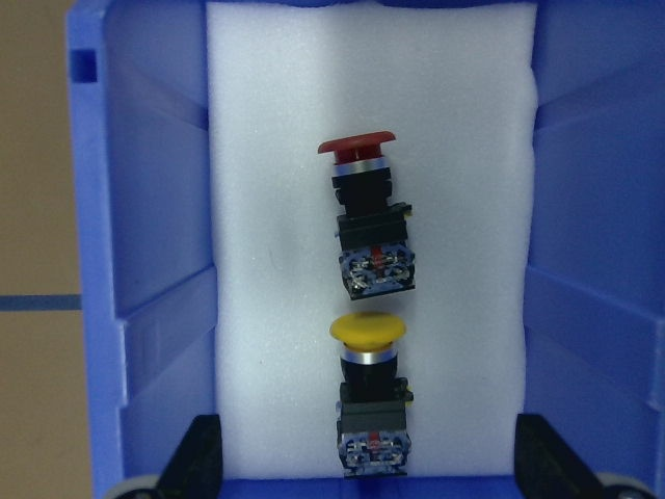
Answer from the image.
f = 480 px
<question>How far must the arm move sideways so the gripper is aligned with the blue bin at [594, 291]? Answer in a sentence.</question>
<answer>The side-to-side move that centers the gripper on the blue bin is 93 millimetres to the right.</answer>
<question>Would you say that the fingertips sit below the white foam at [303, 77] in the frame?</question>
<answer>Yes.</answer>
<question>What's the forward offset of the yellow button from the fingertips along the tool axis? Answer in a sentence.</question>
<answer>Along the tool axis, the yellow button sits beyond the tool tip by 78 millimetres.</answer>
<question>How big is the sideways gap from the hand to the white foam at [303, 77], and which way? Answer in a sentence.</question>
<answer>Taken left-right from the claw, the white foam is located 30 millimetres to the left.</answer>
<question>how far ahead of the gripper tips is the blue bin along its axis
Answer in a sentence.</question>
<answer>Depth-wise, along the approach, the blue bin lies in front of the fingers by 42 millimetres.</answer>
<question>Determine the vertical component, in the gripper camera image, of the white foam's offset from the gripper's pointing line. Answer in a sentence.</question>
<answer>In gripper coordinates, the vertical delta from the gripper's pointing axis to the white foam is 137 millimetres up.</answer>
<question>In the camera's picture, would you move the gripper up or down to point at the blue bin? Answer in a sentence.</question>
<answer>To face the blue bin head-on, the arm should shift in its camera frame up.</answer>
